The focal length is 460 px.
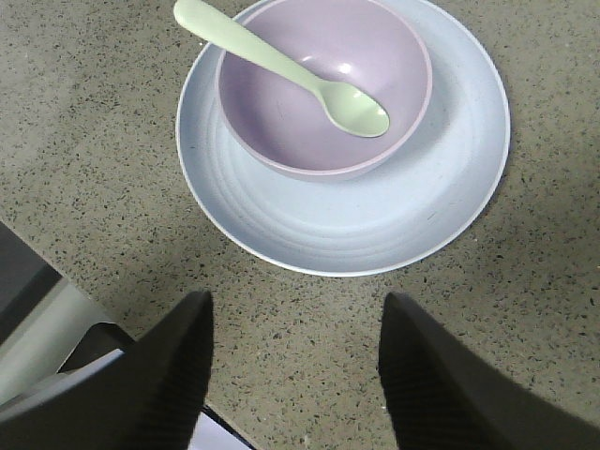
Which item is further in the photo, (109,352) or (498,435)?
(109,352)

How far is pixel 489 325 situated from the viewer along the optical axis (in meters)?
0.295

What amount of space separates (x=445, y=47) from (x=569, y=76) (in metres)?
0.101

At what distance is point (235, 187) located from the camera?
1.055 ft

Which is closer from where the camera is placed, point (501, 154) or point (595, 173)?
point (501, 154)

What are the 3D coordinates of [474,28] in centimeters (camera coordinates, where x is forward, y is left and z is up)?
(37.1, -14.0, 14.4)

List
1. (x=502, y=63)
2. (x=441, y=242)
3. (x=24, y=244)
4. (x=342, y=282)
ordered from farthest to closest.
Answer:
(x=502, y=63)
(x=24, y=244)
(x=342, y=282)
(x=441, y=242)

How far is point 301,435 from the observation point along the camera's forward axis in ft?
0.921

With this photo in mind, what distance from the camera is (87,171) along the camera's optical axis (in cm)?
34.7

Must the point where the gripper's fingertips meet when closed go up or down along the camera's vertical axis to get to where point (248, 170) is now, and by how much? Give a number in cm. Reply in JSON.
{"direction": "up", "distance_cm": 5.8}

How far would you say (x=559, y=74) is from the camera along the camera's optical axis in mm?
356

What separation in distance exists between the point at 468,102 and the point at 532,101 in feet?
0.187

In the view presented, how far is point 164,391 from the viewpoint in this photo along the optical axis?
0.079m

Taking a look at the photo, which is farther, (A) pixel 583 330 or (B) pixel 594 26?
(B) pixel 594 26

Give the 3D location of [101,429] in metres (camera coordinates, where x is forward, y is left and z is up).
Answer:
(0.061, 0.026, -0.029)

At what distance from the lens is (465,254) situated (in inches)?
12.23

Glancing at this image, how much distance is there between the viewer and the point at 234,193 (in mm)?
319

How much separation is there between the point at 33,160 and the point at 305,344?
9.67 inches

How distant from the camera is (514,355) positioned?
28.8 cm

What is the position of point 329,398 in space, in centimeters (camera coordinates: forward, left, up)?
(28.6, -1.8, -11.7)

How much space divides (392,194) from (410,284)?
0.204ft

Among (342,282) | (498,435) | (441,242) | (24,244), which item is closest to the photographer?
(498,435)

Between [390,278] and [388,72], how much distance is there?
0.143 metres

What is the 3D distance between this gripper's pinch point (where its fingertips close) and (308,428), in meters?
0.191

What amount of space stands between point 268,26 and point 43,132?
0.634 ft

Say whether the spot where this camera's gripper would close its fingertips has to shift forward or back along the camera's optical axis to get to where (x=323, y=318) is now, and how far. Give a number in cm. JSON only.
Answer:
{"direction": "forward", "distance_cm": 18.2}

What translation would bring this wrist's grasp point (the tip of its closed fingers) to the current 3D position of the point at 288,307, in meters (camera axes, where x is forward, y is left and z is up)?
(0.185, 0.008, -0.035)
